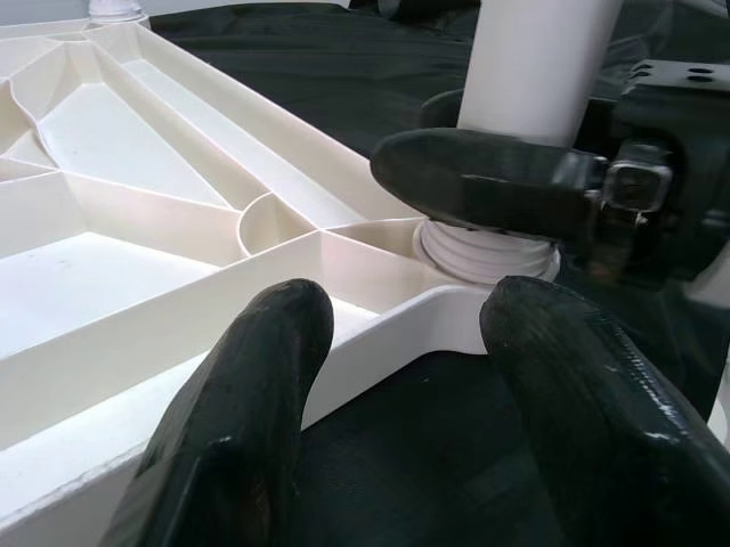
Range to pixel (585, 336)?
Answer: approx. 2.7 in
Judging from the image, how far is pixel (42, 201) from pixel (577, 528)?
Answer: approx. 8.2 in
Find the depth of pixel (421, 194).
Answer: approx. 5.2 in
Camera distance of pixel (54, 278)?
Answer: approx. 7.1 in
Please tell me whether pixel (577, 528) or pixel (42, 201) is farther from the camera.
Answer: pixel (42, 201)
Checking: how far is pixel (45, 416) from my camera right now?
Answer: approx. 4.9 in
